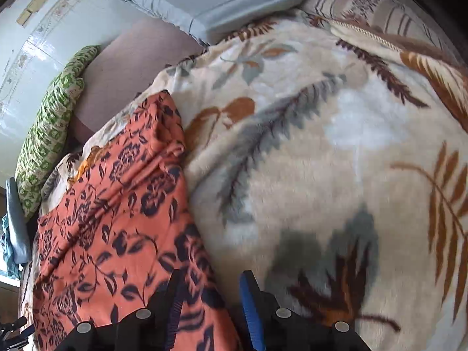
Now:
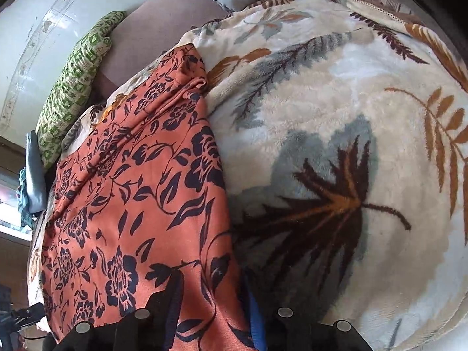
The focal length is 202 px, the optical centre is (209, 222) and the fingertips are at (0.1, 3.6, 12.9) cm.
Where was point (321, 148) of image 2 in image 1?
[318, 256]
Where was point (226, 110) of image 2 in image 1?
[209, 189]
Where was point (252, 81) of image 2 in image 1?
[236, 150]
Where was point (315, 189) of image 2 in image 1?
[309, 305]
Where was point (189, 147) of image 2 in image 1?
[173, 251]
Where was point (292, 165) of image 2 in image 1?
[286, 278]
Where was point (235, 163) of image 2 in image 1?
[226, 273]
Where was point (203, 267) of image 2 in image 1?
out of view
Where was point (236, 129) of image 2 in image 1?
[222, 222]
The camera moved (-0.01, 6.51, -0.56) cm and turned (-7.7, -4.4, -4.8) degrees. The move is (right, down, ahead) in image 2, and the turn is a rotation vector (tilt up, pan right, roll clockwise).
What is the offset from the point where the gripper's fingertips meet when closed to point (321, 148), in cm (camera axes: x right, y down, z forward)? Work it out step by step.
Same point in image 1: (318, 256)
Lens distortion: too large to triangulate
Depth ≈ 12.1 cm
Right of the camera ≈ 8.0 cm
Down from the camera ≈ -5.2 cm
Offset = (right, down, depth) - fingertips = (8.0, -5.2, 12.1) - (0.1, 3.6, 12.9) = (7.9, -8.8, -0.8) cm
Between the fingers? no
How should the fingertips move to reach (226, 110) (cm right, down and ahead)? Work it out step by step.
Same point in image 1: (209, 189)
Lens distortion: too large to triangulate
Depth ≈ 19.2 cm
Right of the camera ≈ 1.8 cm
Down from the camera ≈ -11.9 cm
Offset = (right, down, depth) - fingertips = (1.8, -11.9, 19.2) - (0.1, 3.6, 12.9) = (1.7, -15.5, 6.3) cm
Between the fingers? no
